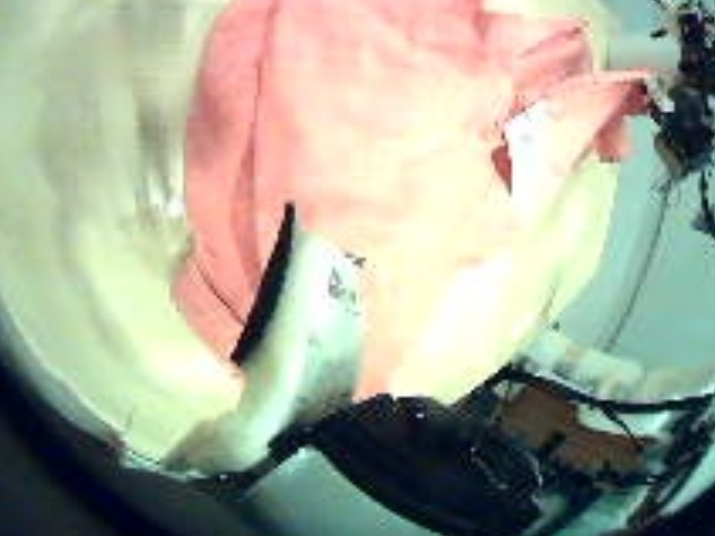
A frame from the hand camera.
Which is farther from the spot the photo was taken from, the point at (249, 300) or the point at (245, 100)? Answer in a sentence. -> Comparing how far the point at (249, 300) and the point at (245, 100) are from the camera, the farther is the point at (249, 300).
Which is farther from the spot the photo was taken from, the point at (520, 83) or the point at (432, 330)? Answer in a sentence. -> Comparing how far the point at (520, 83) and the point at (432, 330) are from the camera, the farther is the point at (432, 330).
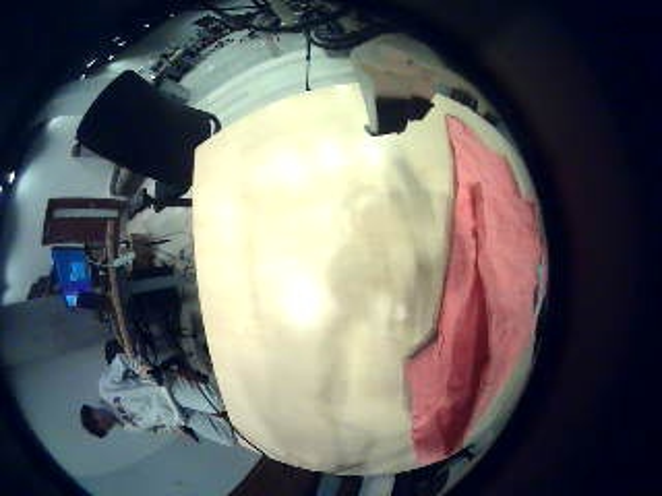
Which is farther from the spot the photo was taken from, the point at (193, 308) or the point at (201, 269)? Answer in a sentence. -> Comparing how far the point at (193, 308) and the point at (201, 269) are from the camera, the farther is the point at (193, 308).
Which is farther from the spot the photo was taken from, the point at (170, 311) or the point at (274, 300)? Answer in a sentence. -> Comparing how far the point at (170, 311) and the point at (274, 300) are from the camera, the farther is the point at (170, 311).
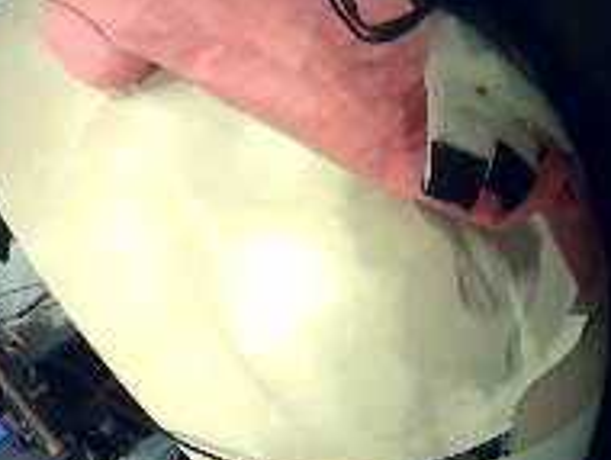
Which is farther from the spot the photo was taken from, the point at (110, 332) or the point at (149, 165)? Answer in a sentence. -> Comparing how far the point at (110, 332) and the point at (149, 165) are from the camera, the farther is the point at (110, 332).
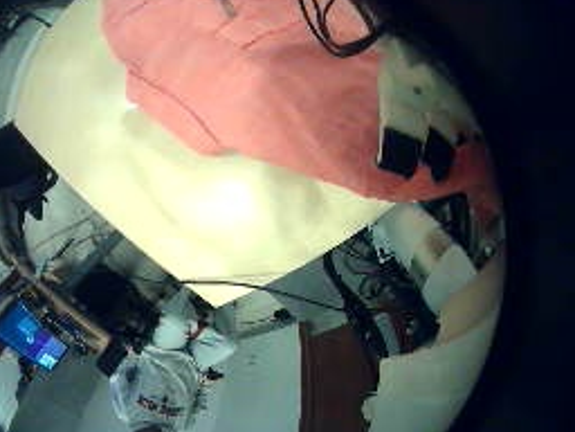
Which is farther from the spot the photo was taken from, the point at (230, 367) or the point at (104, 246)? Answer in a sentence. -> Comparing how far the point at (230, 367) and the point at (104, 246) are from the camera, the farther is the point at (230, 367).
